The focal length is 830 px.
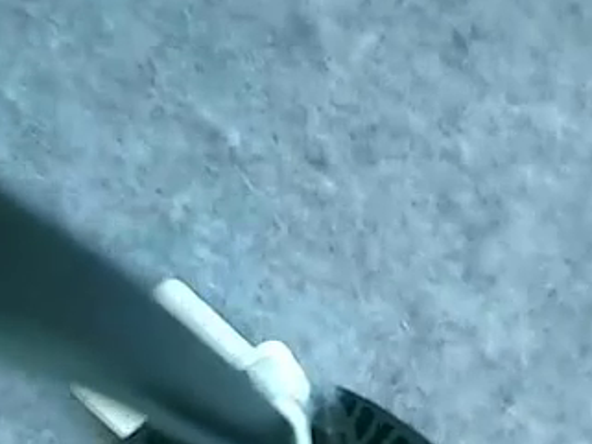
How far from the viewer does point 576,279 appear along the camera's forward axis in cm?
18.4

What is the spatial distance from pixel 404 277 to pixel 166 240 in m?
0.054

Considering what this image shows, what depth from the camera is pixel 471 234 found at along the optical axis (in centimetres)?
18.5

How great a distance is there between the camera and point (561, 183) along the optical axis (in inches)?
7.16

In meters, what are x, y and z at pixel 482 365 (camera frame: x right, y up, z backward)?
(0.043, -0.033, -0.188)

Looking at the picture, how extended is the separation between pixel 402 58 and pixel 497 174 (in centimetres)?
3.3

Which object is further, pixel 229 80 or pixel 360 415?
pixel 229 80

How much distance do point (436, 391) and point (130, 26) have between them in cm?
10.6

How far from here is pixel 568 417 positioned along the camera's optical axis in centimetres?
18.9

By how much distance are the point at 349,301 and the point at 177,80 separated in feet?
0.203

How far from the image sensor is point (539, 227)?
0.183 metres

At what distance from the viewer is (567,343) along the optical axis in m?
0.186

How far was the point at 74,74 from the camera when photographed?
0.608ft

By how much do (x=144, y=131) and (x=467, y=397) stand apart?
95mm

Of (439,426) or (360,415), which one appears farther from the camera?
(439,426)

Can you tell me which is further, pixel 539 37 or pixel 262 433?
pixel 539 37

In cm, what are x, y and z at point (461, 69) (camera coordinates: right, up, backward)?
(3.6, 3.3, -18.0)

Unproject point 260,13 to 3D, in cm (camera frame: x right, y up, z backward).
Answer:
(-0.7, 4.5, -18.1)

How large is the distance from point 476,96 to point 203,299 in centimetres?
7.6

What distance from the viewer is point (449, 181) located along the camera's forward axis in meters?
0.183

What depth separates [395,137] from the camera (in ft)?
0.600
